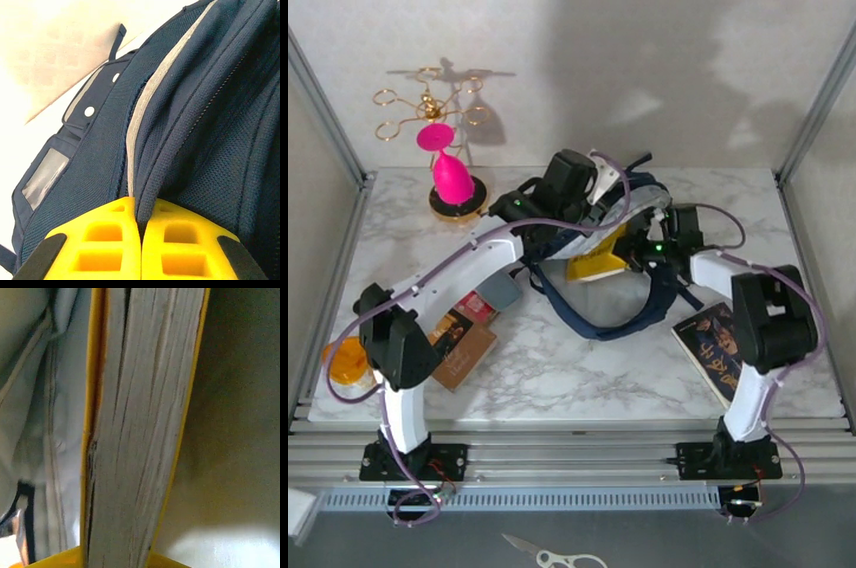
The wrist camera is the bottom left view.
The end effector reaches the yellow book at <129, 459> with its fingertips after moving 0.00 m to the right, 0.05 m up and 0.02 m back.
